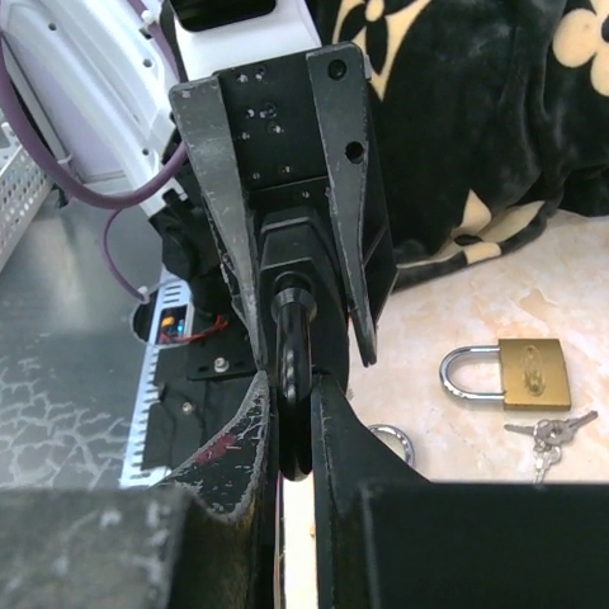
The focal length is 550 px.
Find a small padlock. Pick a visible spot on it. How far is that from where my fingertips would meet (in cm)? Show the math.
Where the fingertips would meet: at (305, 384), depth ≈ 14.9 cm
Small padlock: at (534, 377), depth ≈ 44.1 cm
Forward = object depth - fingertip depth = 44.1 - 14.9 = 29.2 cm
Right of the fingertips ≈ 17.7 cm
Down from the fingertips ≈ 3.5 cm
Distance = √(forward² + right² + down²) = √(29.2² + 17.7² + 3.5²) = 34.3 cm
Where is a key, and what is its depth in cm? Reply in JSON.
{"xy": [550, 456], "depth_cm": 40.9}
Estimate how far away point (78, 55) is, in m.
0.41
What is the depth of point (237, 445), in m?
0.09
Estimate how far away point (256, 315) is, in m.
0.19
